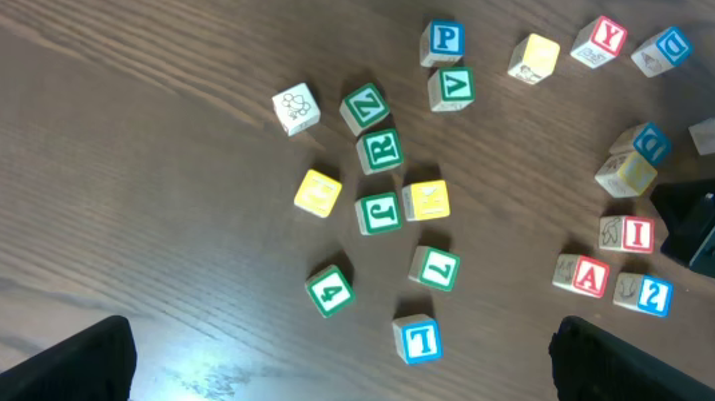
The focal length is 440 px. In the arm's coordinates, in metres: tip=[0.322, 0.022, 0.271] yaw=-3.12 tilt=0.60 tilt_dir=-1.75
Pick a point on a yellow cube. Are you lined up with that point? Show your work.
Yellow cube: at (320, 189)
Where the gripper would land if it went straight down: (292, 270)
Error right in the image ≈ 0.019 m
Error up in the image ≈ 0.067 m
Image right, in the arm's axes = (cos(yaw), sin(yaw)) = (cos(-3.12), sin(-3.12)) = (-1.000, -0.022)
Image up, in the arm's axes = (-sin(yaw), cos(yaw)) = (0.022, -1.000)
Move = error right × image right + error up × image up = 0.019 × (-1.000, -0.022) + 0.067 × (0.022, -1.000) = (-0.018, -0.067) m
Goal = tip + move = (0.322, 0.022) + (-0.018, -0.067) = (0.304, -0.045) m
Distance to move = √((-0.018)² + (-0.067)²) = 0.069 m
Lined up (within 0.02 m)? 0.069 ≥ 0.02, so no
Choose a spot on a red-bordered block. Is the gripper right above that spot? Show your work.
Red-bordered block: at (638, 230)
Where the gripper would land if it went straight down: (292, 270)
Error right in the image ≈ 0.300 m
Error up in the image ≈ 0.039 m
Image right, in the arm's axes = (cos(yaw), sin(yaw)) = (cos(-3.12), sin(-3.12)) = (-1.000, -0.022)
Image up, in the arm's axes = (-sin(yaw), cos(yaw)) = (0.022, -1.000)
Move = error right × image right + error up × image up = 0.300 × (-1.000, -0.022) + 0.039 × (0.022, -1.000) = (-0.299, -0.046) m
Goal = tip + move = (0.322, 0.022) + (-0.299, -0.046) = (0.023, -0.024) m
Distance to move = √((-0.299)² + (-0.046)²) = 0.303 m
Lined up (within 0.02 m)? 0.303 ≥ 0.02, so no
